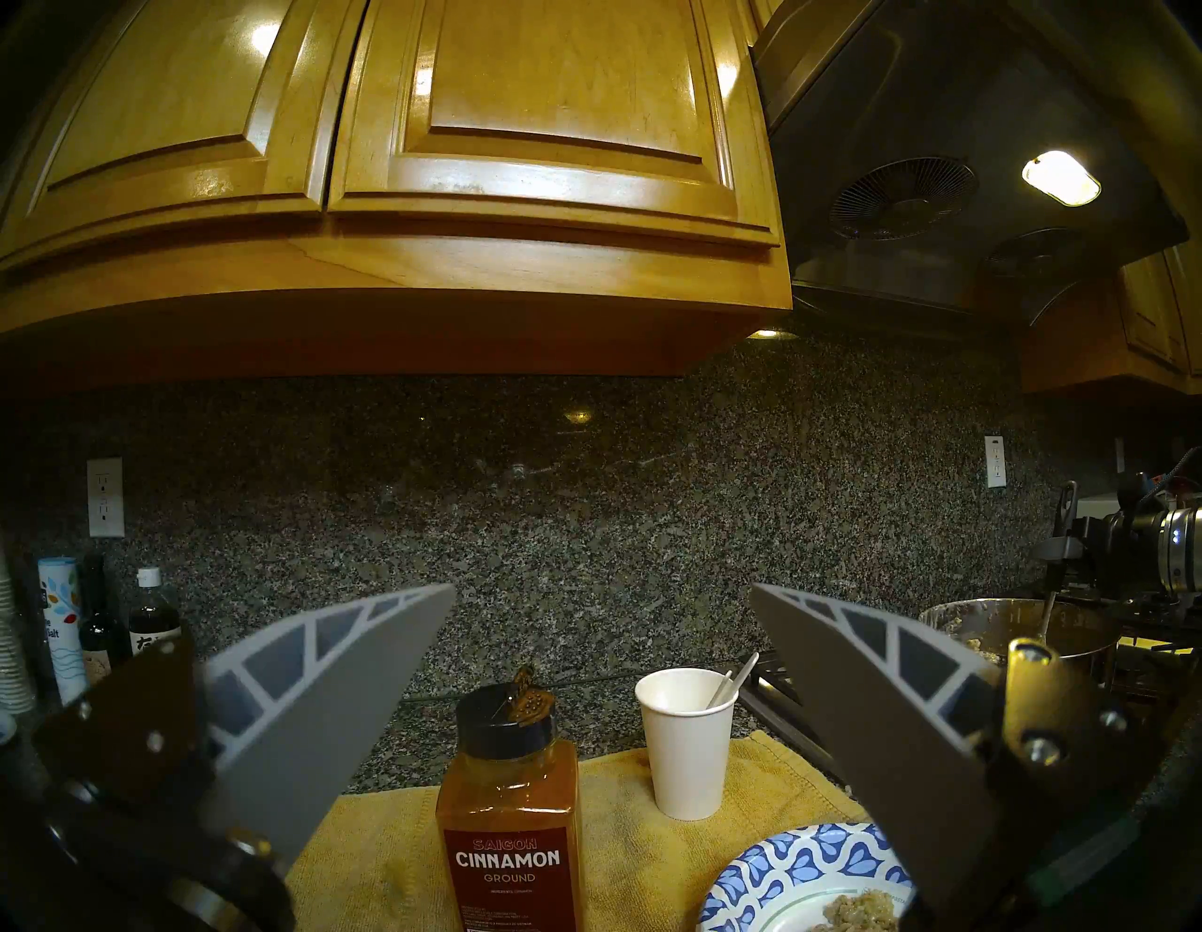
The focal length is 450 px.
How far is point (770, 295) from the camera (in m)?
0.444
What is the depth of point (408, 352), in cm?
53.6
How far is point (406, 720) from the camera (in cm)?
54.4
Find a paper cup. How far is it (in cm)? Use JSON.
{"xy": [686, 733], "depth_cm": 34.1}
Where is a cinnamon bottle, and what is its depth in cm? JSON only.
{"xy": [507, 813], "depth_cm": 21.2}
